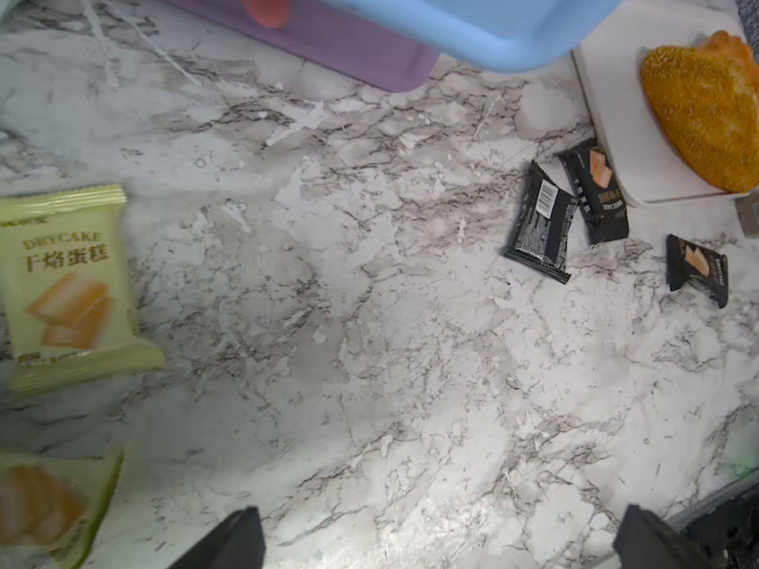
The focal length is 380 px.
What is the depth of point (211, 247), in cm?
20.6
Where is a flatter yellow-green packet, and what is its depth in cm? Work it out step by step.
Location: (56, 240)
Edge pixels: (44, 195), (89, 378)
Size in pixels = √((89 - 44)² + (378 - 195)²) = 188 px
Physical size ≈ 7.9 cm
Distance from the camera = focal length · physical size / size in pixels = 380 · 7.9 / 188 = 16.0 cm
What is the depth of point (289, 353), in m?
0.213
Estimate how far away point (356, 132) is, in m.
0.252
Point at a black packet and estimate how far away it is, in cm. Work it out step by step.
Location: (697, 264)
Edge pixels: (666, 261), (728, 282)
Size in pixels = √((728 - 666)² + (282 - 261)²) = 65 px
Physical size ≈ 6.4 cm
Distance from the camera = focal length · physical size / size in pixels = 380 · 6.4 / 65 = 37.4 cm
